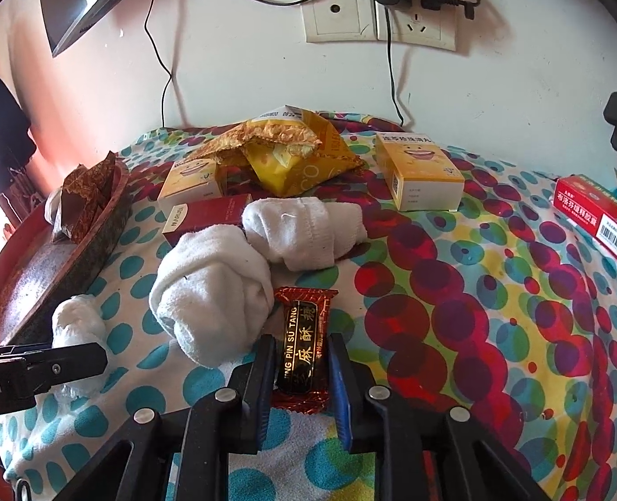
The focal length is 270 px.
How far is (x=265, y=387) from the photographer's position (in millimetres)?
82

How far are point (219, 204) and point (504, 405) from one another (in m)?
0.208

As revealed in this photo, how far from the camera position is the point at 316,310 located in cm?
12.1

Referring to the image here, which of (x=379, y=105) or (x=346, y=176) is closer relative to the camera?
(x=346, y=176)

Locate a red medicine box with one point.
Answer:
(602, 227)

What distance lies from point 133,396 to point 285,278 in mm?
112

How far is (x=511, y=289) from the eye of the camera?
0.135 m

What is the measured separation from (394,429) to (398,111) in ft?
1.043

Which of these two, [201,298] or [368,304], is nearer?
[201,298]

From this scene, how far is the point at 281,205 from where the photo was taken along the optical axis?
144mm

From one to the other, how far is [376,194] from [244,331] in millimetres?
150

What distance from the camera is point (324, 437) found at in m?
0.096

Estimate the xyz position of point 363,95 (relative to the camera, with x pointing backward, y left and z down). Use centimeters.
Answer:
(-28.6, -6.8, -19.0)

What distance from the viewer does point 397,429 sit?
0.058 metres

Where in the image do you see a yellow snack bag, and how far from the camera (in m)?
(291,152), 0.163 m

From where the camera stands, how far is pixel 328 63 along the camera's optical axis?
0.889 ft

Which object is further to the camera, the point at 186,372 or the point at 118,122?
the point at 118,122

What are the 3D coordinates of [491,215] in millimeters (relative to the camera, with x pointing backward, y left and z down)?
(-181, -148, -31)

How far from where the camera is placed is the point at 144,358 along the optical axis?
130 mm
